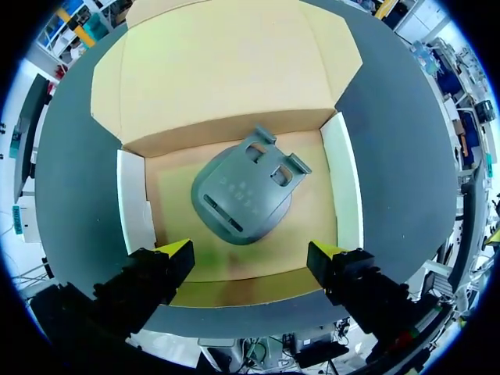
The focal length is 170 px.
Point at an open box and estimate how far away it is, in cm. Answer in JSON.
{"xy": [344, 180], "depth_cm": 12.3}
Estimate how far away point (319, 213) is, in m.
0.144
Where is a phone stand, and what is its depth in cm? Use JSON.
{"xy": [244, 196], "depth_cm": 12.6}
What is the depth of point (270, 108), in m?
0.110
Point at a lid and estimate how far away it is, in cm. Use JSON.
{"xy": [227, 70], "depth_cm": 9.9}
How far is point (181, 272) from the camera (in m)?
0.087
